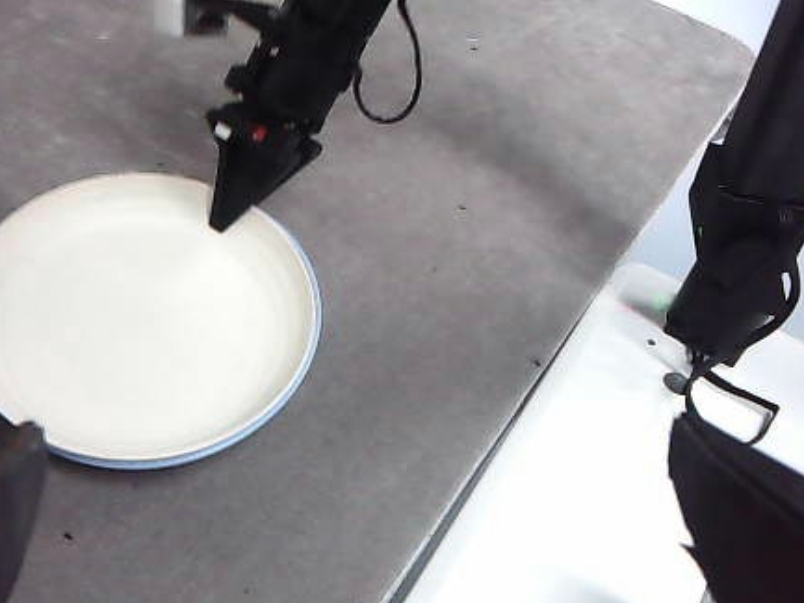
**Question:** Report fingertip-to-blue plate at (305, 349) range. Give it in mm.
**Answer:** 426 mm

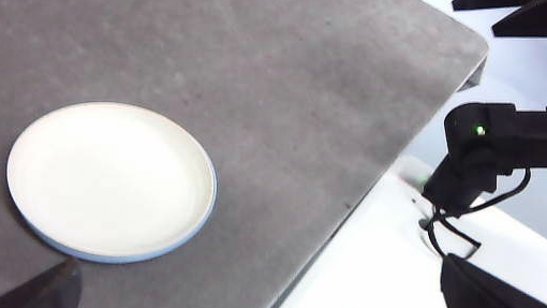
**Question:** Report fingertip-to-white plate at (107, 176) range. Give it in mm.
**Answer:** 443 mm

